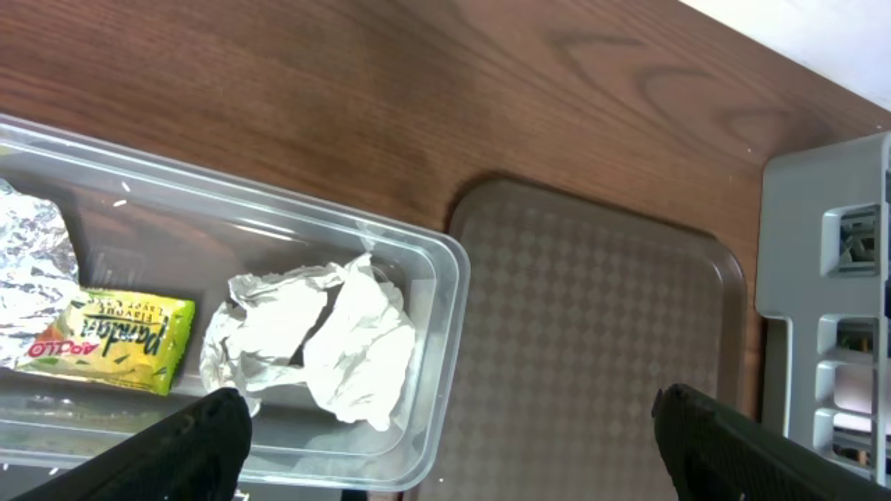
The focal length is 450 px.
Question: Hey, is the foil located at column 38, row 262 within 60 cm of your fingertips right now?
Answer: Yes

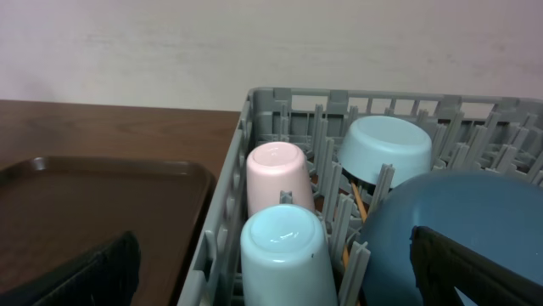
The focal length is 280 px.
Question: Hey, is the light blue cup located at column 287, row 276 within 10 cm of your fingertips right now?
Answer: Yes

